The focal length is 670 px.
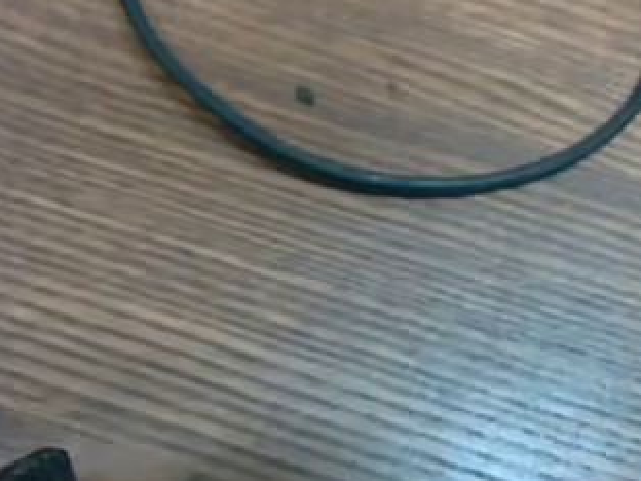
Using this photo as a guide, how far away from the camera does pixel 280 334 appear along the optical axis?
0.13m

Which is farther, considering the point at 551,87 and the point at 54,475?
the point at 551,87

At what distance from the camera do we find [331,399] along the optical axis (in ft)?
0.42

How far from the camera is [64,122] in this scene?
15.6 centimetres

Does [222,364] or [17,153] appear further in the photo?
[17,153]

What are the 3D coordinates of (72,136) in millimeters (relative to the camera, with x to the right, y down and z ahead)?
(-53, -23, 155)

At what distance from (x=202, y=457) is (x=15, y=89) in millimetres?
94

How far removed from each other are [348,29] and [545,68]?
2.01 inches

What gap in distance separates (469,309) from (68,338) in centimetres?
7.8

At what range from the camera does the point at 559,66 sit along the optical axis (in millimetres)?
165

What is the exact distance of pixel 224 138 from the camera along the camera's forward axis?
154mm

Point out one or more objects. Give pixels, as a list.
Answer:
- cables (368, 181)

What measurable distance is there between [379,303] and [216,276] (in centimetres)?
3.3

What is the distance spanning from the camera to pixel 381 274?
13.9 cm

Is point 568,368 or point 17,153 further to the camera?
point 17,153

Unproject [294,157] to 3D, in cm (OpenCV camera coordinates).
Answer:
(-0.5, -1.8, 14.9)

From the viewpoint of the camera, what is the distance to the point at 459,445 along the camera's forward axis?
12.4 centimetres

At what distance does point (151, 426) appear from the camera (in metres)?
0.13
